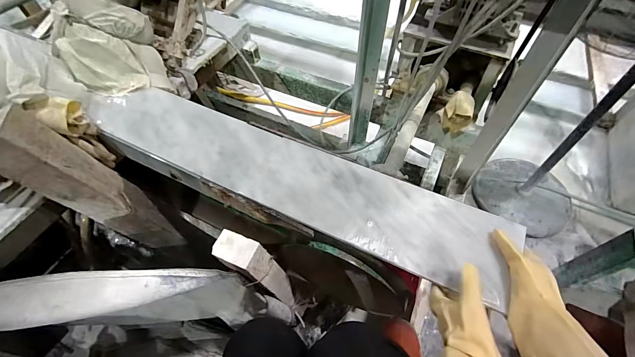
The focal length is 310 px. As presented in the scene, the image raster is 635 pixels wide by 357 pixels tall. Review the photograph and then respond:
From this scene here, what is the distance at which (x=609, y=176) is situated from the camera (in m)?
1.600

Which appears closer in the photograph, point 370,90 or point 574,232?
point 370,90

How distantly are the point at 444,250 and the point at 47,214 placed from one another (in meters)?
0.842

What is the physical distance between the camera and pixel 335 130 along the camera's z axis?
161.0 cm

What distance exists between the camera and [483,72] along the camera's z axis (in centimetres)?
92.9

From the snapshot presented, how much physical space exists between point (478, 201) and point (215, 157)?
4.075ft

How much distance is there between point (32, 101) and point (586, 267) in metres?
1.131

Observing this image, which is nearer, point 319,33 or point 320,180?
point 320,180

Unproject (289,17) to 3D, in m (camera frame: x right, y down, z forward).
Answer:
(-0.217, -1.237, 2.382)

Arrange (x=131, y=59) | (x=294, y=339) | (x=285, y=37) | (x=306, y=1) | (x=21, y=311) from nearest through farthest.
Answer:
1. (x=294, y=339)
2. (x=21, y=311)
3. (x=131, y=59)
4. (x=285, y=37)
5. (x=306, y=1)

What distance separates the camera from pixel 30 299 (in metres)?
0.553

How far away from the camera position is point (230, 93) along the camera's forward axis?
176.7 centimetres

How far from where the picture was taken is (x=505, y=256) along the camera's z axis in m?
0.449

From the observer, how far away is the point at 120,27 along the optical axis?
2.252ft

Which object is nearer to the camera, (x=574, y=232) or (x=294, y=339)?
(x=294, y=339)

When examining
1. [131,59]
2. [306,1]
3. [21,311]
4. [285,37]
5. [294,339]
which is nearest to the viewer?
[294,339]

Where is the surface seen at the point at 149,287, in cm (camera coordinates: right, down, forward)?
(-30.5, 19.7, 56.4)

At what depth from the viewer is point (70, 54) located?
2.294ft

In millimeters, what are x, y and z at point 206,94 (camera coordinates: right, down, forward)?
(-543, -412, 1522)

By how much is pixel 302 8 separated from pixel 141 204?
82.90 inches

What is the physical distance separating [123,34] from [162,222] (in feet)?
1.446

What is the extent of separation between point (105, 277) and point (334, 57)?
6.121ft

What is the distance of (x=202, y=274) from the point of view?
0.558 metres
